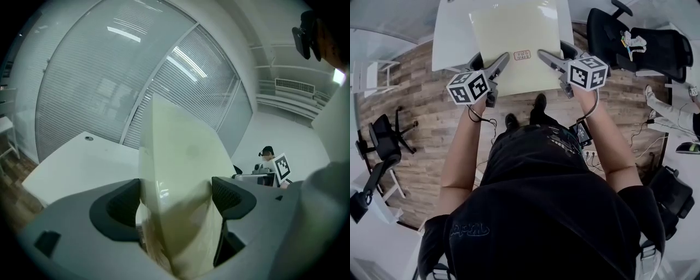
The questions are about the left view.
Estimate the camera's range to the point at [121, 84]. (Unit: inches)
Roughly 19.8 in from the viewpoint.

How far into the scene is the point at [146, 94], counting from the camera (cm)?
Maybe 63.1 cm.

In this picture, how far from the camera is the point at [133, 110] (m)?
Roughly 0.610 m.

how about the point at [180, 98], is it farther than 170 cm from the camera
no

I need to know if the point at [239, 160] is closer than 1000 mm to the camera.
no

